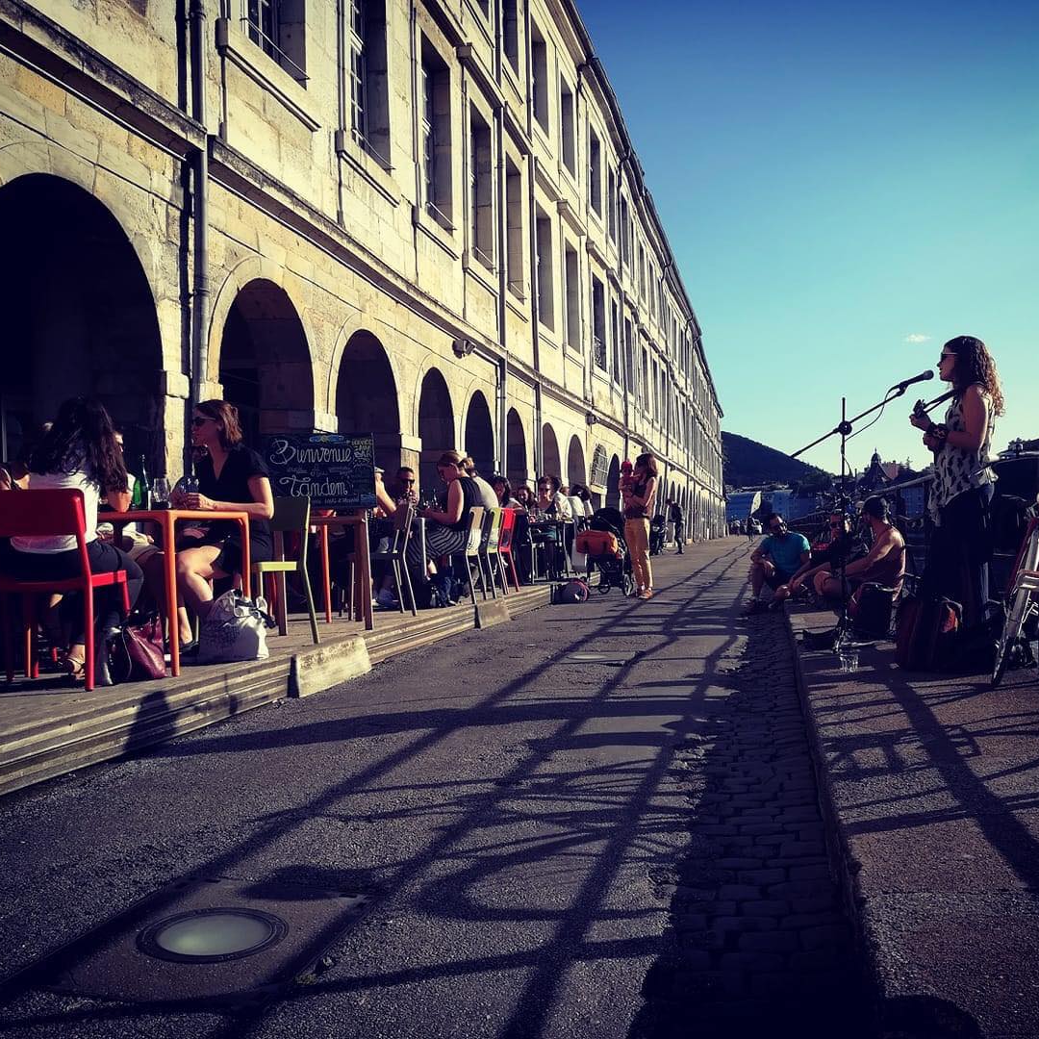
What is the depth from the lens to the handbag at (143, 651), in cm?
534.4
